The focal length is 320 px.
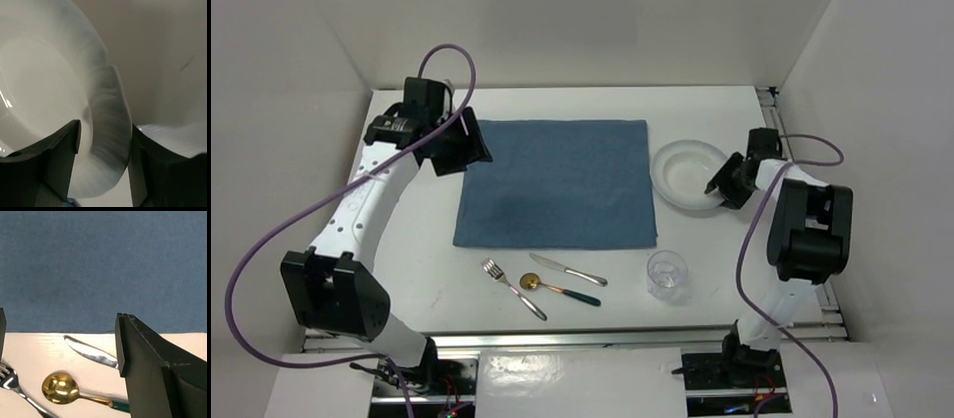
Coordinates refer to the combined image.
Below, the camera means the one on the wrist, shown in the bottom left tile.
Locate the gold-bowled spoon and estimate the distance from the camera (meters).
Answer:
(59, 389), 0.410 meters

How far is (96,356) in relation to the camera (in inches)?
16.61

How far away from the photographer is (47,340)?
0.383 meters

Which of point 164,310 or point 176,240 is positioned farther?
point 164,310

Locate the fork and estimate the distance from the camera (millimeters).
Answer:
[31,398], 402 millimeters

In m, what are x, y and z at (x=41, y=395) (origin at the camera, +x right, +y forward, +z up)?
(-0.079, 0.409, -0.102)

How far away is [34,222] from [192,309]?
25.1cm

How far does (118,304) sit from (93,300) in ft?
0.116

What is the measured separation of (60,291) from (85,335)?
73mm

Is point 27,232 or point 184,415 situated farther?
point 27,232

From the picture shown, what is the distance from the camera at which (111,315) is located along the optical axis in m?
0.398

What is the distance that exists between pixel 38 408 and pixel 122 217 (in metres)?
0.257

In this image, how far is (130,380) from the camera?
126 millimetres

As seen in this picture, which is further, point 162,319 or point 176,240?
point 162,319

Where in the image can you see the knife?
[91,350]

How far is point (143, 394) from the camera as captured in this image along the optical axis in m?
0.105

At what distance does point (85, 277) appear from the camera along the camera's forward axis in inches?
14.32

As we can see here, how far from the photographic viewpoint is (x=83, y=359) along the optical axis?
0.416 meters

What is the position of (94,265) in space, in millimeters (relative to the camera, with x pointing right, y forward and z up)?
(-11, 362, 56)

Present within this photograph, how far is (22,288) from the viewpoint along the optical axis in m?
0.338
